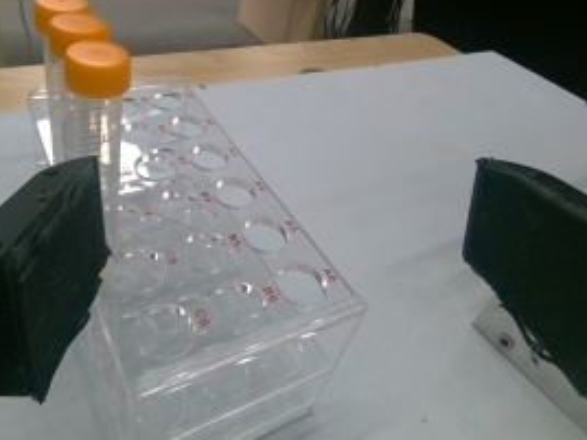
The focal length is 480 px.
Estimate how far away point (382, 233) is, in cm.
29.1
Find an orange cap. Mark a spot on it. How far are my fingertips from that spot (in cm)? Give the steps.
Where the fingertips would meet: pixel (277, 185), depth ≈ 11.2 cm
Orange cap: pixel (95, 58), depth ≈ 15.0 cm
Ahead = object depth − fingertip depth = 15.0 − 11.2 = 3.8 cm
Right of the fingertips ≈ -5.4 cm
Down from the fingertips ≈ -4.0 cm
Distance = √(ahead² + right² + down²) = √(3.8² + (-5.4)² + (-4.0)²) = 7.7 cm
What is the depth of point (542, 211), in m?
0.078
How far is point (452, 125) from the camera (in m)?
0.413
